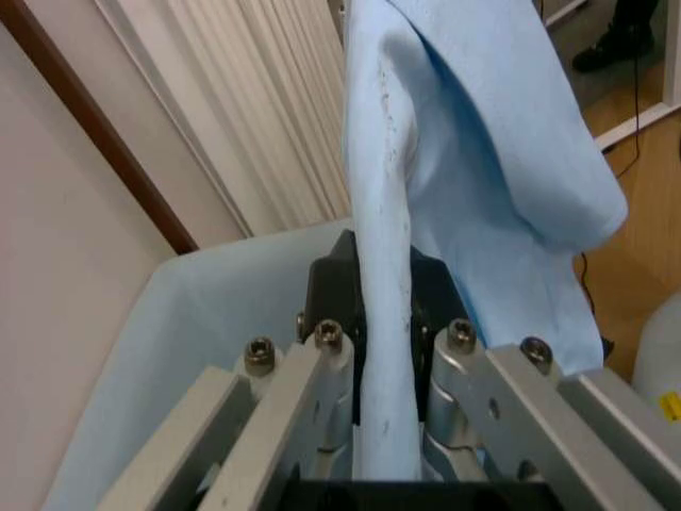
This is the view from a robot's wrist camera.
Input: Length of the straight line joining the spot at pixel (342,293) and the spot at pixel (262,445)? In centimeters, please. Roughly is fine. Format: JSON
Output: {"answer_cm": 5}
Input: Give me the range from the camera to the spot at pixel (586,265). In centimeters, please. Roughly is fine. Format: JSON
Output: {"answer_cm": 108}
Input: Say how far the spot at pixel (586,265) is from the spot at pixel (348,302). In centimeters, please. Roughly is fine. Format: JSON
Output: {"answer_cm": 125}
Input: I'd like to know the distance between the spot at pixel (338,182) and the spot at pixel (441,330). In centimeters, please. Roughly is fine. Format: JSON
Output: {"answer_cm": 125}
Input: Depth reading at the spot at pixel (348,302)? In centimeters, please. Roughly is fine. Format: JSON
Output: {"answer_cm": 11}
